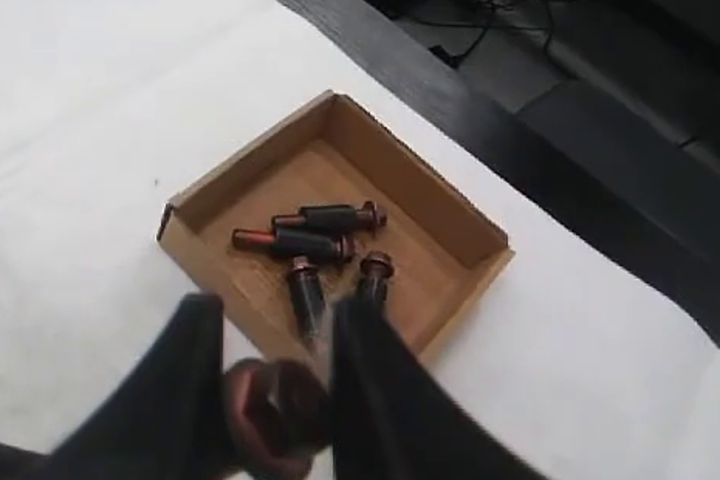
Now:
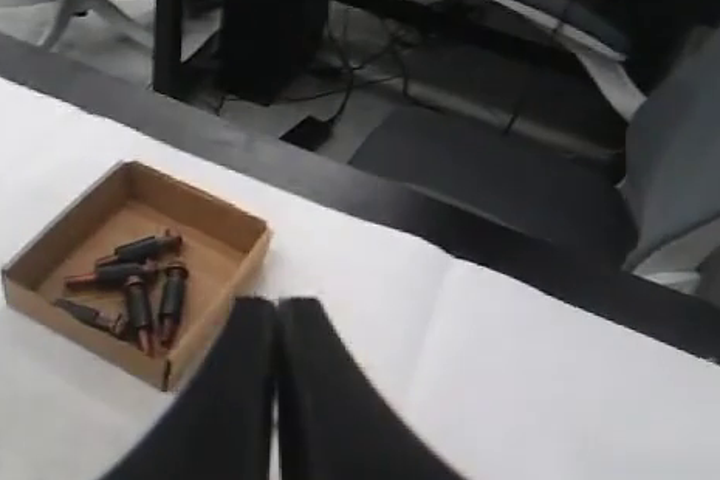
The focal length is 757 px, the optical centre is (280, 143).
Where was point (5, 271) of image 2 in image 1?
[174, 207]
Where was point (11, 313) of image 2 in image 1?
[158, 254]
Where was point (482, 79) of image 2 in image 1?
[632, 60]
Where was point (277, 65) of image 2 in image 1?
out of view
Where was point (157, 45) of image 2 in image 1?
out of view
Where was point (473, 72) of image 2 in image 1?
[624, 48]
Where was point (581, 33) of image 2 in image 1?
out of view
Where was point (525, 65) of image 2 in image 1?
[682, 59]
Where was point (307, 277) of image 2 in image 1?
[532, 320]
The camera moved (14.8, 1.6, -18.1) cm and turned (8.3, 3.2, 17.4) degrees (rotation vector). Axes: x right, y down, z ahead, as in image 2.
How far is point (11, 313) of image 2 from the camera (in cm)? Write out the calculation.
In image 1: (158, 254)
Lens distortion: small
With the camera's turn undone = (158, 254) rotated by (-8.3, -3.2, -17.4) degrees = (167, 409)
Parallax in x = 167 - 11 = 156 px
Pixels from centre = 167 - 280 = -113 px
Depth = (focal length × move right - pixels from centre × move ahead) / parallax = (757 × 14.8 - (-113) × (-18.1)) / 156 = (11203.6 - 2045.3) / 156 = 9158.3 / 156 = 58.7 cm
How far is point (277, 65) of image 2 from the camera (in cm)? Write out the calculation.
In image 1: out of view, so can't triangulate
Estimated depth ≈ 203.6 cm
